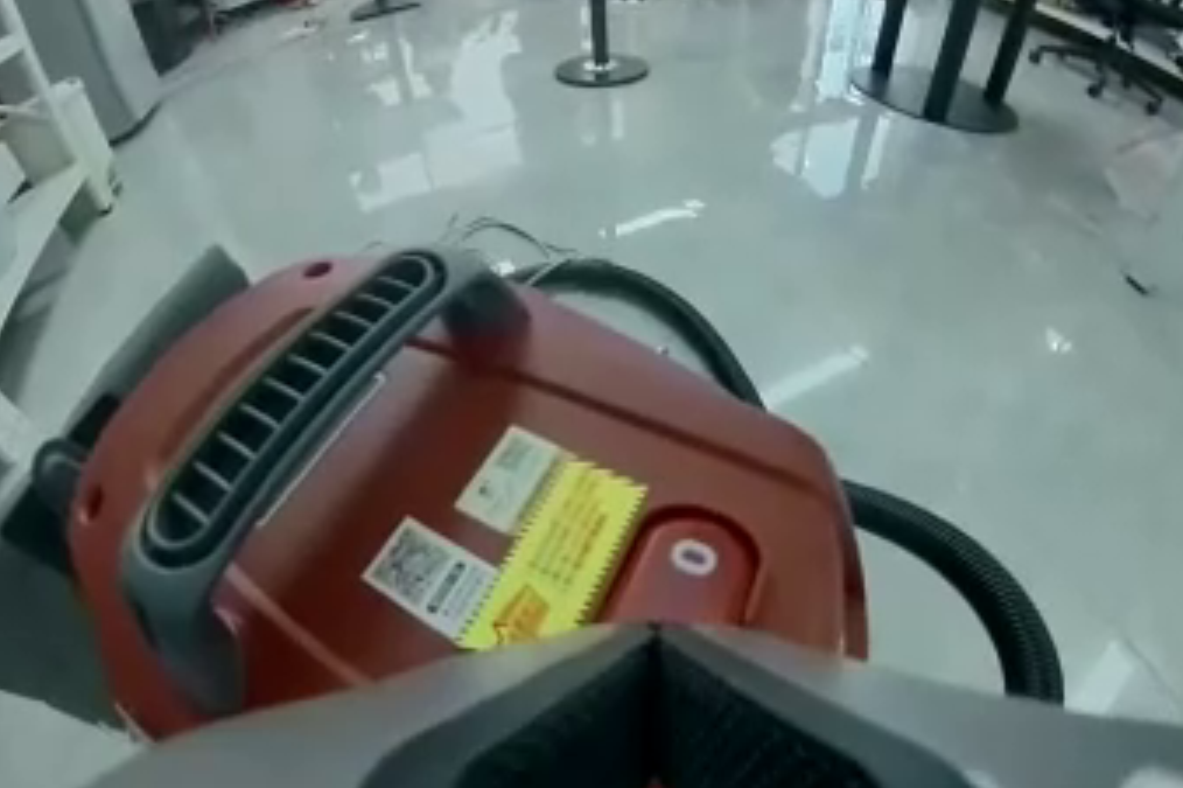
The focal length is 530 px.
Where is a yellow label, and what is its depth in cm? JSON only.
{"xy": [565, 555], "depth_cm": 13.3}
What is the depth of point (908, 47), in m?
1.89
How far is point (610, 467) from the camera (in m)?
0.15
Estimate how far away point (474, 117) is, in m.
1.32
